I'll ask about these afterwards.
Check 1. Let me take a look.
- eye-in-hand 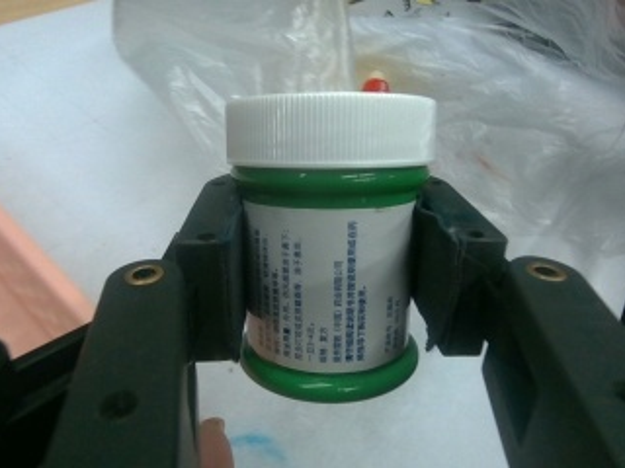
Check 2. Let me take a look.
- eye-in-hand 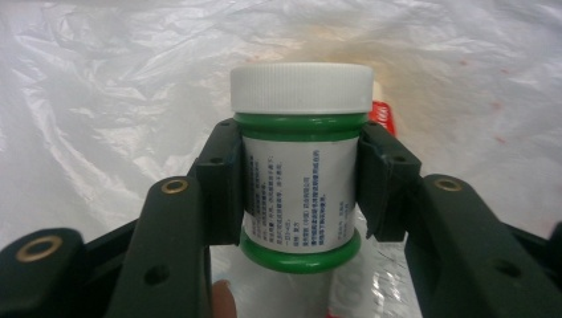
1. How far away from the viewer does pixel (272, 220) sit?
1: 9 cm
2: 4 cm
1
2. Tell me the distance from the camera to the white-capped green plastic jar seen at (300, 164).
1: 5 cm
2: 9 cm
2
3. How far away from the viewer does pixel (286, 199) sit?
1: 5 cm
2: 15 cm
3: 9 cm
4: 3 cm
3
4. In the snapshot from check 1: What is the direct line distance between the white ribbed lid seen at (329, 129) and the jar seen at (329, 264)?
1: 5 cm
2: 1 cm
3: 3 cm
3
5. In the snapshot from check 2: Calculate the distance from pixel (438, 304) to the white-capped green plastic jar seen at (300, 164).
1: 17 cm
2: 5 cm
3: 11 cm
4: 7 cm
2
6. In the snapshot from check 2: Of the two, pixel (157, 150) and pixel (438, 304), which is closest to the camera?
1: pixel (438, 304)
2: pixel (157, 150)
1
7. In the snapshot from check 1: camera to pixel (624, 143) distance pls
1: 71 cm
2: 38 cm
2
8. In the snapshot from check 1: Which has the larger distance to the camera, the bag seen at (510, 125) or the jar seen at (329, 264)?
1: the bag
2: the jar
1
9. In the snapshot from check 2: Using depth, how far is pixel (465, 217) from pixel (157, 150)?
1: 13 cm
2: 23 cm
1
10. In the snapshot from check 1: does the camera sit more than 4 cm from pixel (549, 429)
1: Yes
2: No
1
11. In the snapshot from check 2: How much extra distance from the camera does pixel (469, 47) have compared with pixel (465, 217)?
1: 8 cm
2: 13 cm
2
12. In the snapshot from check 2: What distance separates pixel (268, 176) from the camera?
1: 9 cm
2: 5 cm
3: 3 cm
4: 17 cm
1
